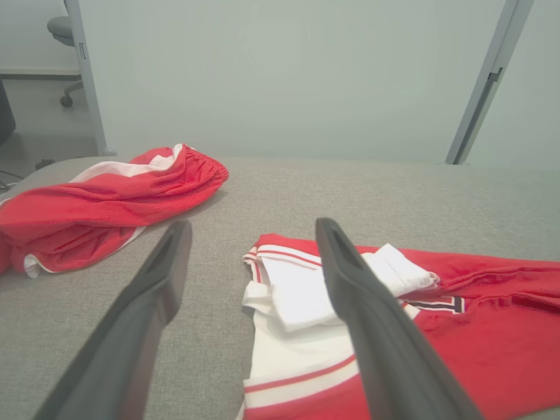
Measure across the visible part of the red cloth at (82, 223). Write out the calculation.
Real size ≈ 8.2 cm
Endpoints: (68, 183), (97, 261)
Size in the image = √((97 − 68)² + (261 − 183)²) = 83 px
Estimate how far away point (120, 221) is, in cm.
31.4
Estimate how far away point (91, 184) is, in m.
0.31
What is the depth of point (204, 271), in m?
0.30
